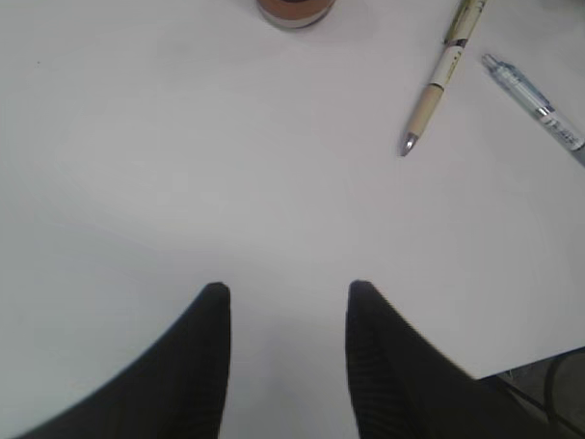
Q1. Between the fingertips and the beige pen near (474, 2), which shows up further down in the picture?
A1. The fingertips.

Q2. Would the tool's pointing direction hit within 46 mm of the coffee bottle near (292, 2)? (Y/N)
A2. N.

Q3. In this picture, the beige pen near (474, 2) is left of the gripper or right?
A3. Right.

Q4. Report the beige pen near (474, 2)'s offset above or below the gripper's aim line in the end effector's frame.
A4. Up by 76 mm.

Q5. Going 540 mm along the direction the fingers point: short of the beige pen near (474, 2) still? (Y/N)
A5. N.

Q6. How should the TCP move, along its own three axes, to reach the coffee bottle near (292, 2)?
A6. Right by 3 mm; up by 76 mm; forward by 208 mm.

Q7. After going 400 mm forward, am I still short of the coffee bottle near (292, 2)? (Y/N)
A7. N.

